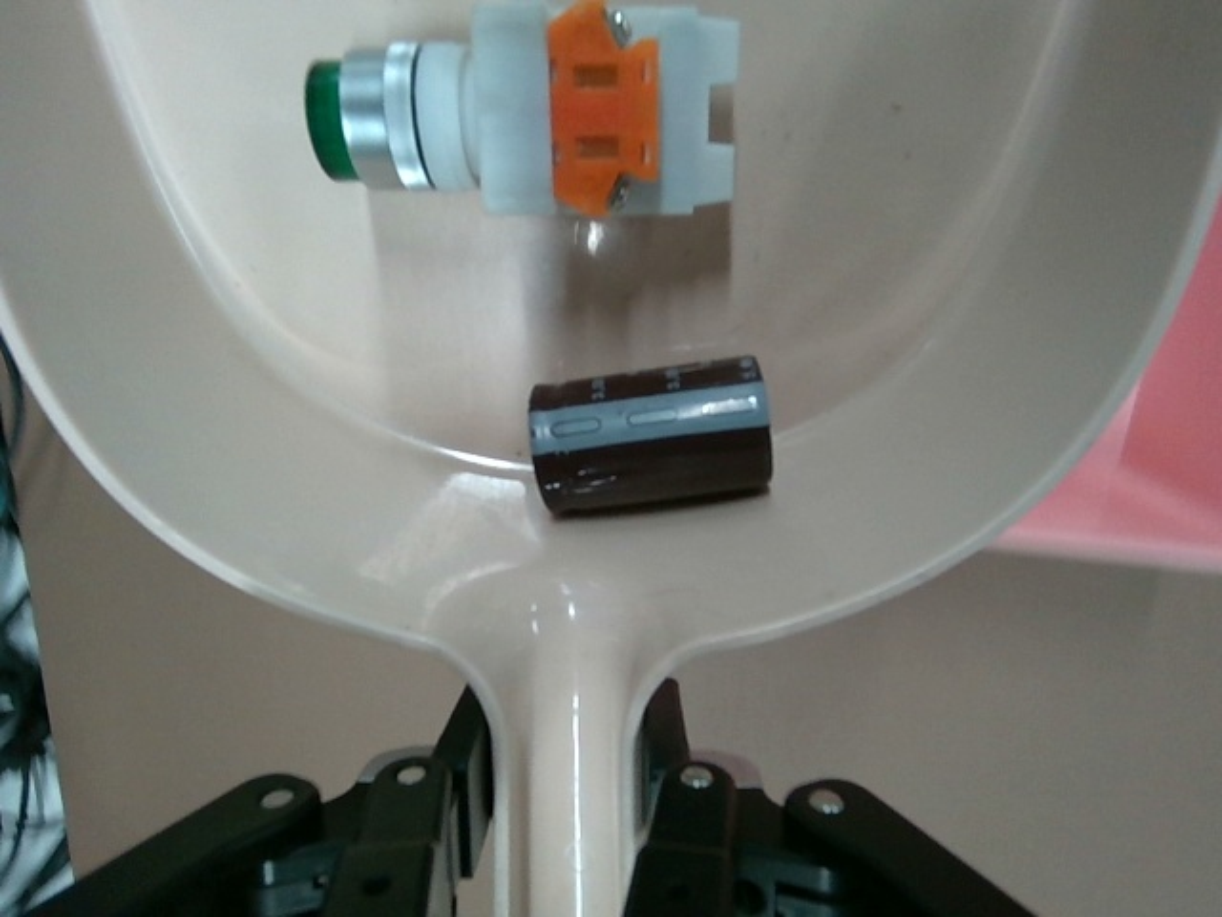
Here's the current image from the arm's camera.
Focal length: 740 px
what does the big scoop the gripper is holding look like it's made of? it looks like it's made of smooth, shiny plastic.
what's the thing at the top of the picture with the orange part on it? it looks like a push-button switch with a green button on the end.
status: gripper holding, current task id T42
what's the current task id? it's T42
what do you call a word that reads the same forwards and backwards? it's called a palindrome, like 'level'.
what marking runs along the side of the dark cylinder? there's a grey-blue stripe along it with rounded outline shapes inside.
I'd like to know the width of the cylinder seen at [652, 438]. 0.031 metres
